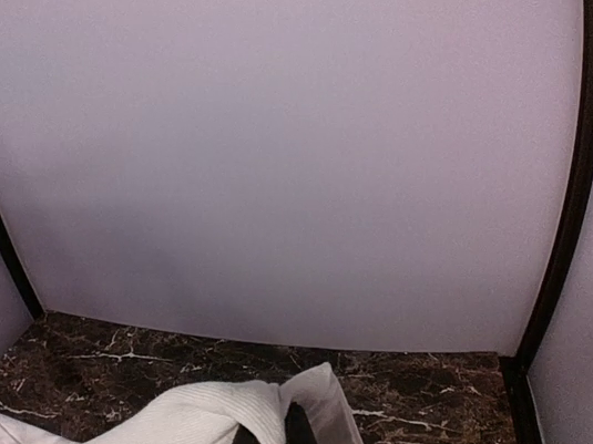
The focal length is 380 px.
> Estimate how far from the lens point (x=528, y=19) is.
399 mm
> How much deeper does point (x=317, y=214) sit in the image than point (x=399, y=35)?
144 mm
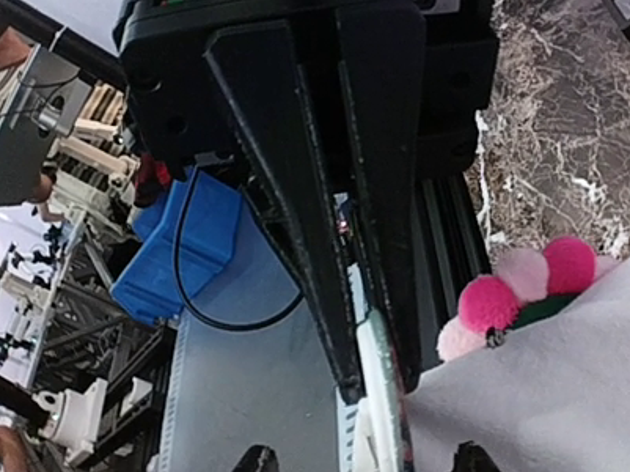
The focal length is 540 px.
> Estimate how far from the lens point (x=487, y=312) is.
139 mm
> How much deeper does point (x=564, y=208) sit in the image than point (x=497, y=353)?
177 mm
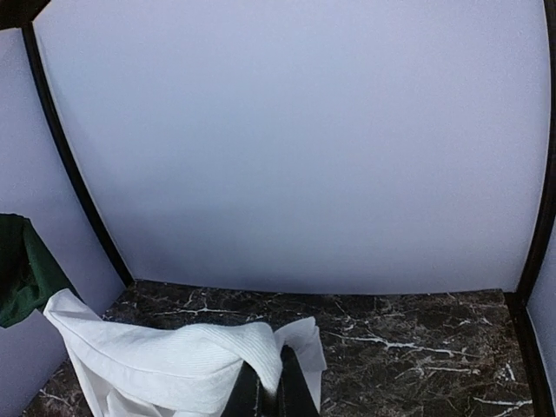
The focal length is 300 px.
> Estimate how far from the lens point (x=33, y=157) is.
670 mm
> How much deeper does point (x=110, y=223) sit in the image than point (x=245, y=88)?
343 mm
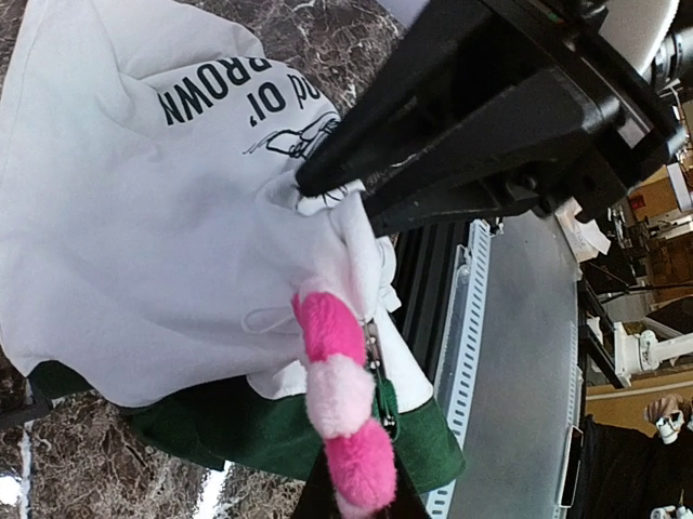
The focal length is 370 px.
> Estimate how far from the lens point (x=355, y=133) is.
102 mm
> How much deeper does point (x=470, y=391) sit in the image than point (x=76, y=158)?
193 mm
